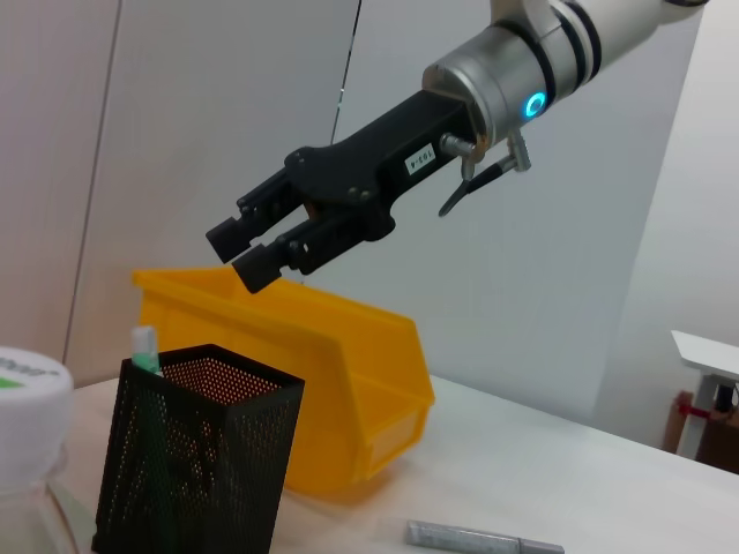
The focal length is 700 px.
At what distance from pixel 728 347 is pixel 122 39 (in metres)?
2.120

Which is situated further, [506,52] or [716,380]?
[716,380]

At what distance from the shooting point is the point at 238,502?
362 mm

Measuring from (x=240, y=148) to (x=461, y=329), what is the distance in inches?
13.56

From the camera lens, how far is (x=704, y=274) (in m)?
2.345

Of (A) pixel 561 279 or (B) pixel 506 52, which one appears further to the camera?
(A) pixel 561 279

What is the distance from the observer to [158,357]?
38.2cm

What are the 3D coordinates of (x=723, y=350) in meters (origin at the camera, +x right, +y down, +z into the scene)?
(1.063, 0.207, 2.093)

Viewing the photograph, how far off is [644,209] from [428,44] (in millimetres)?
310

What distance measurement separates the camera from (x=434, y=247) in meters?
0.860

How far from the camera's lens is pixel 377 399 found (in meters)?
0.575

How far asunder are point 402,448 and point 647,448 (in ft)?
1.194

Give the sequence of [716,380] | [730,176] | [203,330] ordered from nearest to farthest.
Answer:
[203,330], [716,380], [730,176]

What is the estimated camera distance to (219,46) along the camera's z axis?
25.34 inches

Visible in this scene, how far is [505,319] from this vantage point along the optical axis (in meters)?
0.841

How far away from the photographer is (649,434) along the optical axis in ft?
8.122

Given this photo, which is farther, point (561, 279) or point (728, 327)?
point (728, 327)

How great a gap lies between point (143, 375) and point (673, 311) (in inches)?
92.46

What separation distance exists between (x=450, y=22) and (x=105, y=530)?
66.5cm

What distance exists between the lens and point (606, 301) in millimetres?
799

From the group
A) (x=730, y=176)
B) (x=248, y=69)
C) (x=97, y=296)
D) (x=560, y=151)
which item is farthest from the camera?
(x=730, y=176)

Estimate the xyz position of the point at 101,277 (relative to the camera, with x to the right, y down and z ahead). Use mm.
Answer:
(-218, -2, 592)

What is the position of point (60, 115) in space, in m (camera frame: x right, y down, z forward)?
(-0.216, -0.118, 0.509)
